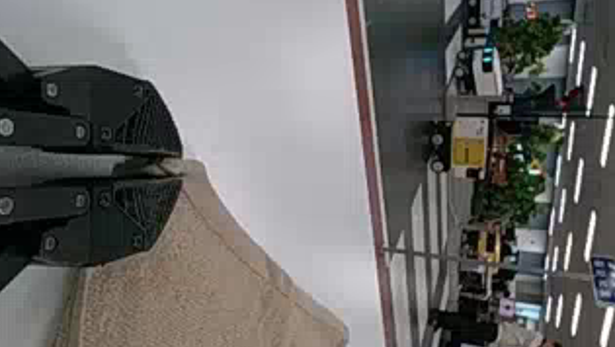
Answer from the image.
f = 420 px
[request] Depth reading at the point at [389, 47]? Answer in centimeters.
[reply] 352 cm
[request] How much distance separates the camera from the point at [407, 160]? Answer in centimeters.
[reply] 435 cm
[request] Now find how far the point at [528, 49] is from the point at [549, 143]. Answer in centimeters.
[reply] 452 cm
